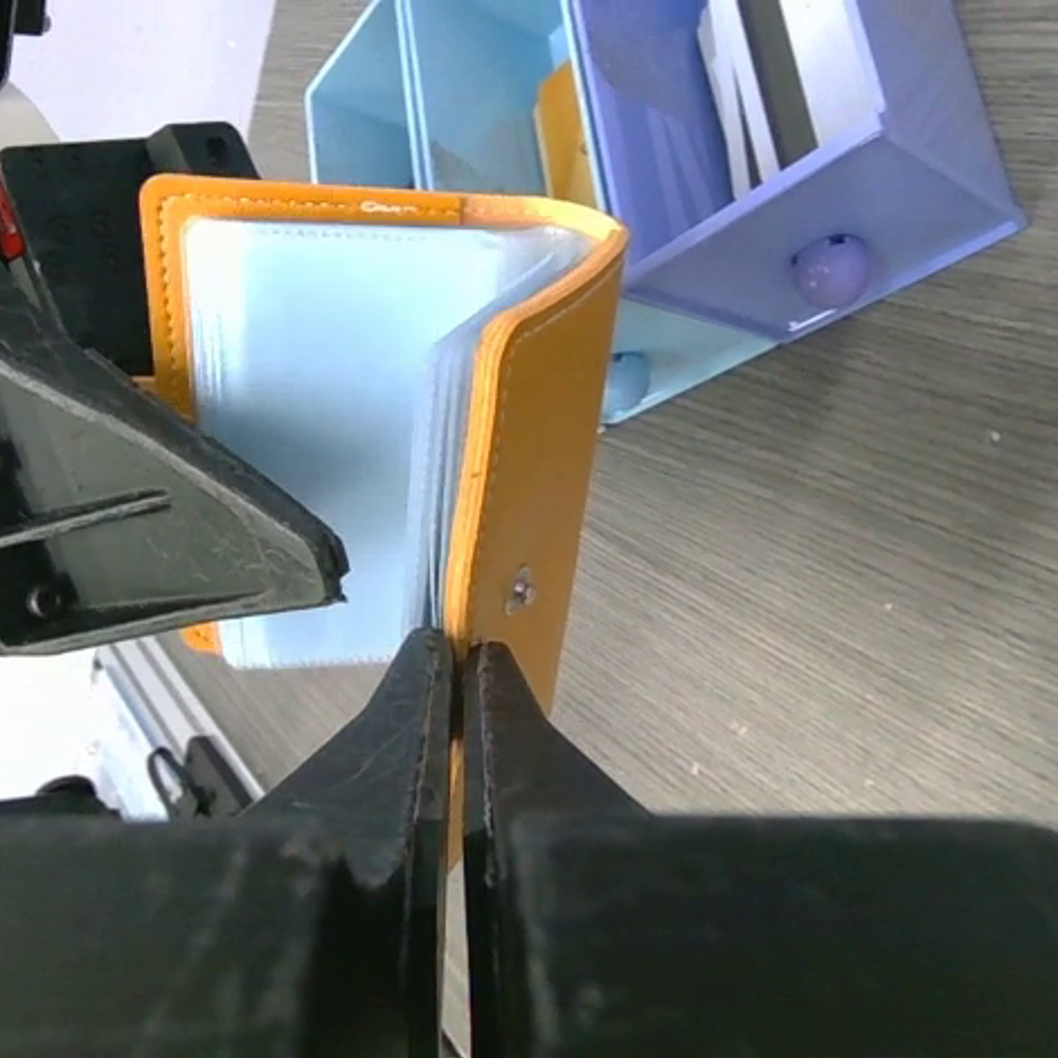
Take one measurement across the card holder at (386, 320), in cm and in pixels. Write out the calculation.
Real span ≈ 8.3 cm
Edge pixels: (328, 663), (386, 189)
Span in the image = √((386 - 328)² + (663 - 189)²) = 478 px
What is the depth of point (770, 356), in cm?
30.2
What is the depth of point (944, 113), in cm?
22.6
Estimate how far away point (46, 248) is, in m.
0.201
